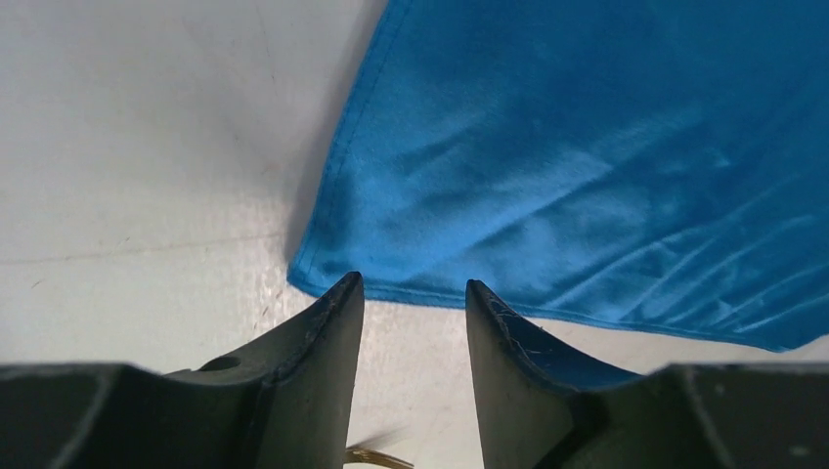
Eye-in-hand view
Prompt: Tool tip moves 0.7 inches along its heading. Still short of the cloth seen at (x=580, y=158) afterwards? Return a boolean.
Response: true

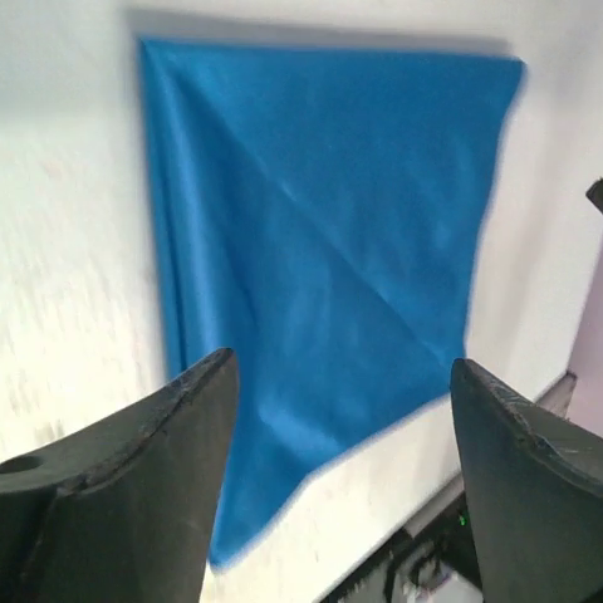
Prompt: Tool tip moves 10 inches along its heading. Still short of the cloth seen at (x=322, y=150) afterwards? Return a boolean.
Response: false

